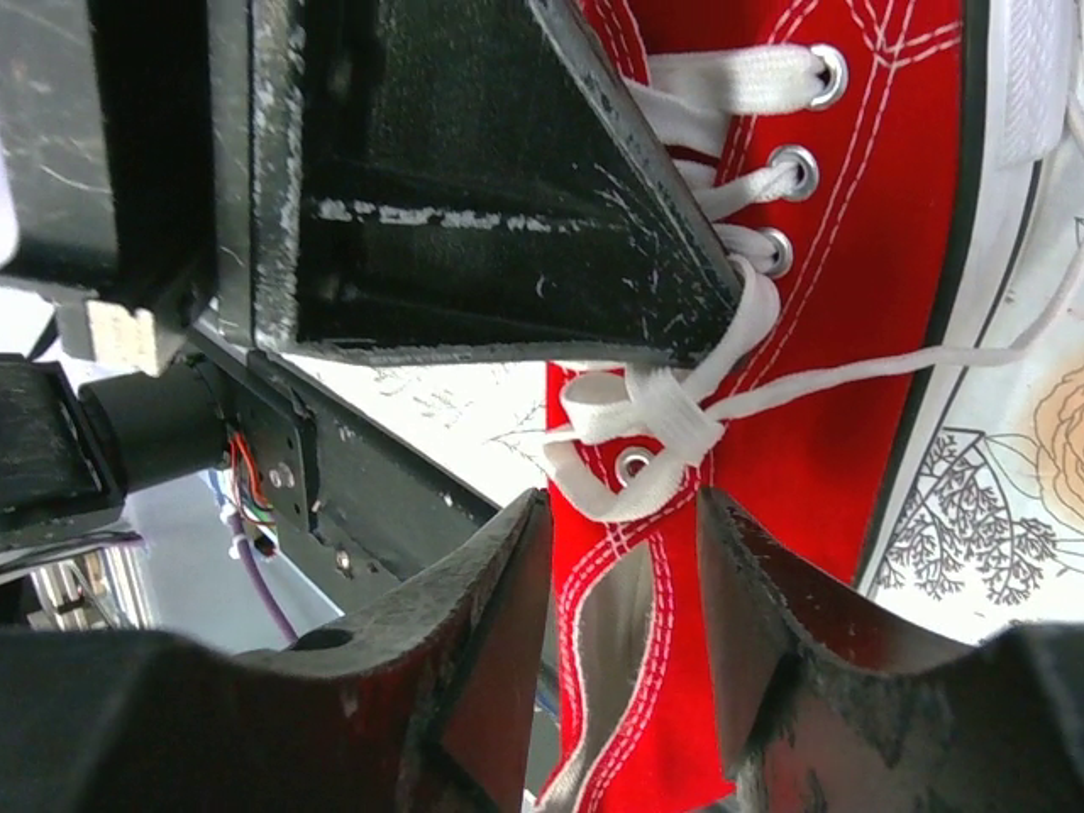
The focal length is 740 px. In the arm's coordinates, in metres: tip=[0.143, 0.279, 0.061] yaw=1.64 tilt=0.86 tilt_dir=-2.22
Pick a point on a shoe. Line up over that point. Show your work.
Shoe: pixel (856, 117)
Spot straight below the gripper: (632, 499)
Offset right in the picture ~ 0.034 m
Offset up in the picture ~ 0.073 m
Picture right, in the arm's axes = (cos(yaw), sin(yaw)) = (cos(1.64), sin(1.64)) = (-0.069, 0.998)
Picture up, in the arm's axes = (-sin(yaw), cos(yaw)) = (-0.998, -0.069)
Move = offset right * picture right + offset up * picture up = 0.034 * (-0.069, 0.998) + 0.073 * (-0.998, -0.069) = (-0.075, 0.029) m
Goal = tip + move = (0.143, 0.279) + (-0.075, 0.029) = (0.068, 0.308) m
Distance to move = sqrt((-0.075)**2 + 0.029**2) = 0.080 m
Lined up already (within 0.02 m)? 0.080 >= 0.02, so no
